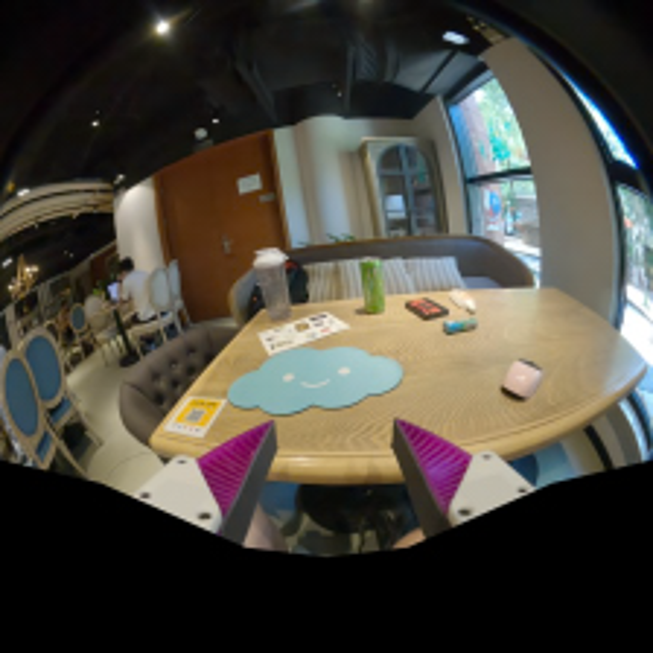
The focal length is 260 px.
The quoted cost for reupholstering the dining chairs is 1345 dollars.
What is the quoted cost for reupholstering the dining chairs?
1345 dollars
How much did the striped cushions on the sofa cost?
Can't tell from the photo
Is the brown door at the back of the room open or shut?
The brown door is shut.
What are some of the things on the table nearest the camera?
A cloud-shaped mat, a clear bottle, a green container, printed cards and a pale pink mouse-like object
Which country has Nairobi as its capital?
Kenya
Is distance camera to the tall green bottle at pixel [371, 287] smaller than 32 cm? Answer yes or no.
no
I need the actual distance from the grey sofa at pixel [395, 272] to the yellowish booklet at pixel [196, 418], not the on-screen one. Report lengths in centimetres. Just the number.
133.5
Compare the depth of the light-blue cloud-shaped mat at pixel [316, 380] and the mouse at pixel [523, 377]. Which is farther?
light-blue cloud-shaped mat
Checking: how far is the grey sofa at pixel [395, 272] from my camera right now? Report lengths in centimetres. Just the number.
145.8
